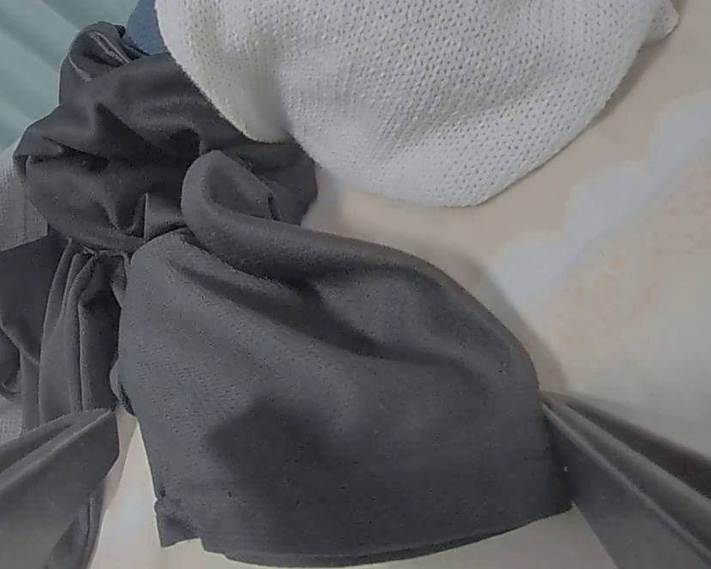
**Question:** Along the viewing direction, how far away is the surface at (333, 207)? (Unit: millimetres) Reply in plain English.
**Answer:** Roughly 161 mm from the viewpoint.

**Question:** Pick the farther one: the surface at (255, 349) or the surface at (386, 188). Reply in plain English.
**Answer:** It's the surface at (386, 188).

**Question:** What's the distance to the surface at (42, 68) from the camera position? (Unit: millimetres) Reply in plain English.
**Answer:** Somewhere near 1092 mm.

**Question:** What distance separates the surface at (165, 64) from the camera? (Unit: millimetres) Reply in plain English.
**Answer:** That's 140 mm.

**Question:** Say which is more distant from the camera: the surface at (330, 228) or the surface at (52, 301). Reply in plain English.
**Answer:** The surface at (52, 301) is further away.

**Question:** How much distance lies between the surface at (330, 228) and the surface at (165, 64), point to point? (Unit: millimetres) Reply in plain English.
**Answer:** I get 86 mm.

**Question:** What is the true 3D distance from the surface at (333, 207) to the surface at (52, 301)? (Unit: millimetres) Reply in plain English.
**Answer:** My estimate is 175 mm.

